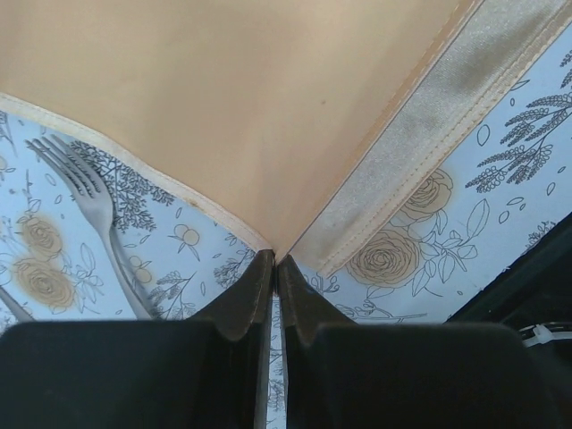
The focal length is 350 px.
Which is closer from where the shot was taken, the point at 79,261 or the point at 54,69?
the point at 54,69

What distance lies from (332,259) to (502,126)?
0.10 m

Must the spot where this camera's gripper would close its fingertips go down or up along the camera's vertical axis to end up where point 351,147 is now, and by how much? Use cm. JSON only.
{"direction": "up", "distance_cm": 4.9}

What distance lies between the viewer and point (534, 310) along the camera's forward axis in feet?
0.59

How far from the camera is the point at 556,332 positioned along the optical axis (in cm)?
17.0

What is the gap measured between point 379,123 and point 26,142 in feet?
0.59

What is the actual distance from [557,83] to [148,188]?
186mm

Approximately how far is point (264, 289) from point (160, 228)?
0.375 ft

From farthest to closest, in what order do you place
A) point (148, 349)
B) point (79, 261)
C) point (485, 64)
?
1. point (79, 261)
2. point (485, 64)
3. point (148, 349)

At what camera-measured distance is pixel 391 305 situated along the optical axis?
19.7cm

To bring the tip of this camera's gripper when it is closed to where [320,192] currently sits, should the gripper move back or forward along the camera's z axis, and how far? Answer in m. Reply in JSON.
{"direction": "forward", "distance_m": 0.019}

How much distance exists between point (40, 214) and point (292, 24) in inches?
7.04

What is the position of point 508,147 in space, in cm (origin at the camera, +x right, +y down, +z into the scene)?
(9.7, -3.0, 14.6)

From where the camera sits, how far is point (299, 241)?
0.610 feet

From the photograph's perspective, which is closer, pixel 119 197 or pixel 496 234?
pixel 496 234

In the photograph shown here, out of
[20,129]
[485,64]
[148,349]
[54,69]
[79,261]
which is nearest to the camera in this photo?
[148,349]

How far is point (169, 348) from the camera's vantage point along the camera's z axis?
3.2 cm

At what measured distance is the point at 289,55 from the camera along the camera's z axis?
0.14 m

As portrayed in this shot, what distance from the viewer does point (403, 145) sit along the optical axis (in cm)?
15.3

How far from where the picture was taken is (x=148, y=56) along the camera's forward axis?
150 mm

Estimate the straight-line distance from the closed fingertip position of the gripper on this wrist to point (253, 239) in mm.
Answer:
33

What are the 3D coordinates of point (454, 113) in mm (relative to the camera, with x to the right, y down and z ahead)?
(72, -43, 144)

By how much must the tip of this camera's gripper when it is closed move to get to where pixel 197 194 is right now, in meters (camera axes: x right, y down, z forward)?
(-0.039, -0.030, 0.027)

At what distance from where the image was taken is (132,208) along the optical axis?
193 millimetres

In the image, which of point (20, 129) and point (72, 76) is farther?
point (20, 129)

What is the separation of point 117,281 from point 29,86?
0.397 feet

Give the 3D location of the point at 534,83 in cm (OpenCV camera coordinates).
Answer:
(9.8, -5.2, 13.4)
